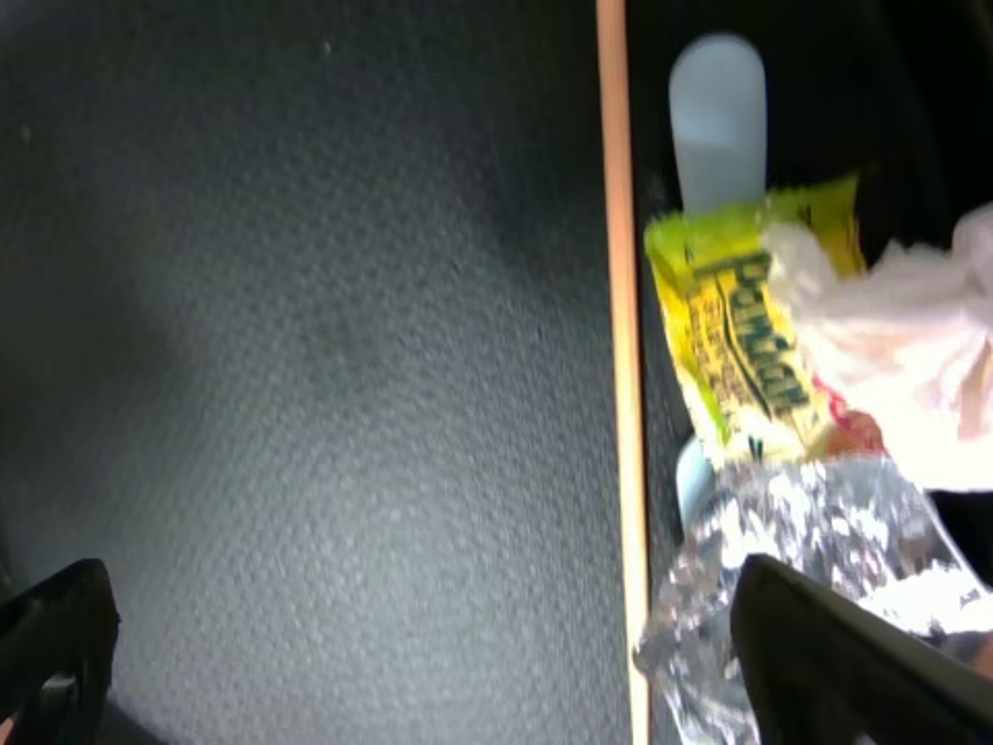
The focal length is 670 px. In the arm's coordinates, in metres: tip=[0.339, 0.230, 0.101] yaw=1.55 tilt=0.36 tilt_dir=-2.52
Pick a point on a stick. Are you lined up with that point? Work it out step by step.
Stick: at (621, 189)
Where the gripper would land: (506, 433)
Error right in the image ~ 0.030 m
Error up in the image ~ 0.071 m
Image right, in the arm's axes = (cos(yaw), sin(yaw)) = (cos(1.55), sin(1.55)) = (0.021, 1.000)
Image up, in the arm's axes = (-sin(yaw), cos(yaw)) = (-1.000, 0.021)
Move = error right * image right + error up * image up = 0.030 * (0.021, 1.000) + 0.071 * (-1.000, 0.021) = (-0.070, 0.031) m
New position = tip + move = (0.339, 0.230) + (-0.070, 0.031) = (0.269, 0.261) m
Distance to move = sqrt((-0.070)**2 + 0.031**2) = 0.077 m
Lined up (within 0.02 m)? 0.077 >= 0.02, so no
